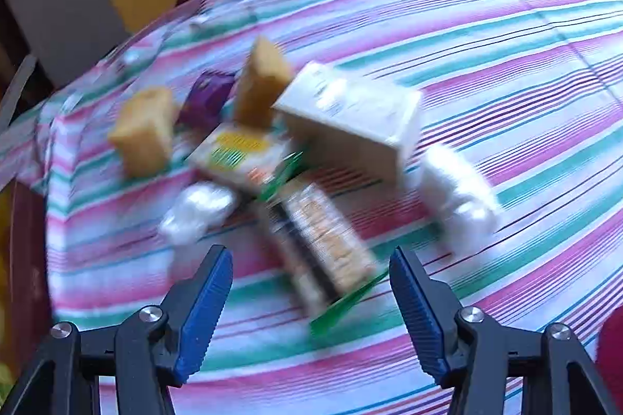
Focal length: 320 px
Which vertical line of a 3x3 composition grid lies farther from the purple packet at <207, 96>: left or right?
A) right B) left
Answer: A) right
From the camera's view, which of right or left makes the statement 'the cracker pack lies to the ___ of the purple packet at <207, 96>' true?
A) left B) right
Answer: B) right
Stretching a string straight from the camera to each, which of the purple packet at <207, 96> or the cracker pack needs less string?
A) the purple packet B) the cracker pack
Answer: B) the cracker pack
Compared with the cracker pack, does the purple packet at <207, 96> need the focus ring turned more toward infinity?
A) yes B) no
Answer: A) yes
